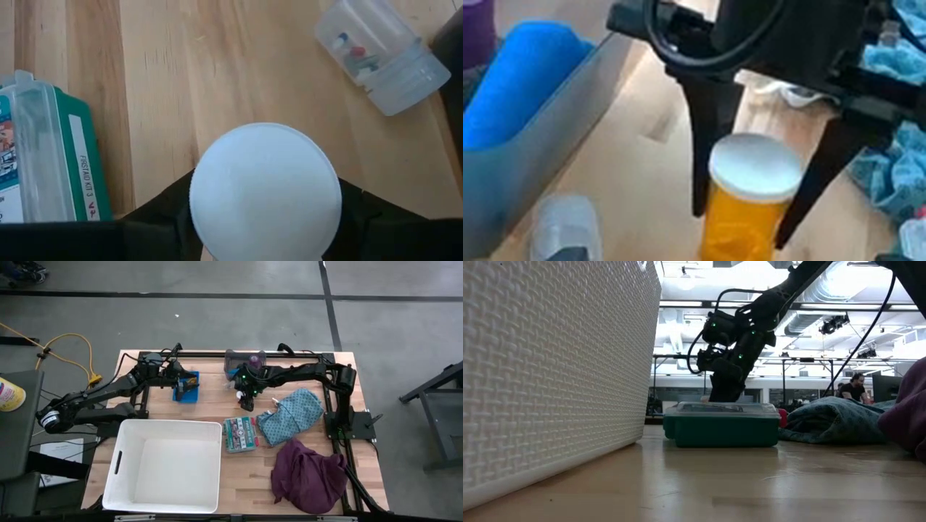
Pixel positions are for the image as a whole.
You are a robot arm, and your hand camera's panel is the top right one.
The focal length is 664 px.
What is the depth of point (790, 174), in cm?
31.8
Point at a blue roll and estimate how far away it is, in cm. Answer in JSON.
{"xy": [517, 80], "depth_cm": 32.3}
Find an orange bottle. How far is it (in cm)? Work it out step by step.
Pixel: (743, 213)
Opposite edges: (706, 205), (783, 213)
Size in the image = sqrt((783 - 706)^2 + (213 - 205)^2) = 77 px
True size ≈ 3.8 cm
Depth = focal length * true size / size in the image = 664 * 3.8 / 77 = 32.8 cm
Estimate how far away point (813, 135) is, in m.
0.461
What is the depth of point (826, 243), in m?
0.387
